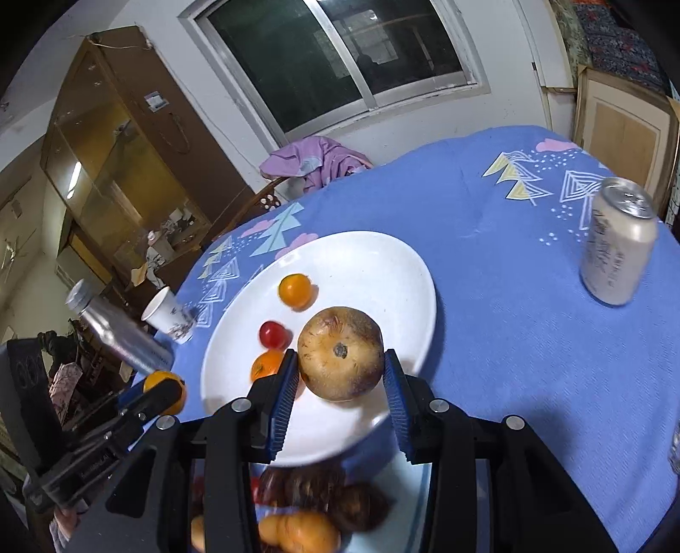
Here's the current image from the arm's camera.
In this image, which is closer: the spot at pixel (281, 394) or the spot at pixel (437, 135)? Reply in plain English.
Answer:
The spot at pixel (281, 394) is nearer the lens.
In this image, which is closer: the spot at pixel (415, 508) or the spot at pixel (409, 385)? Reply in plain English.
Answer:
The spot at pixel (409, 385) is nearer the lens.
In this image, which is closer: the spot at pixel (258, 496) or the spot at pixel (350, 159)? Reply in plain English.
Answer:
The spot at pixel (258, 496) is nearer the lens.
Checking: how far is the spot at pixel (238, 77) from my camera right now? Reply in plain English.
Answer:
Somewhere near 977 mm.
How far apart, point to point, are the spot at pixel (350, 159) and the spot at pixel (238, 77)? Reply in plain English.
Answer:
Estimated: 919 mm.
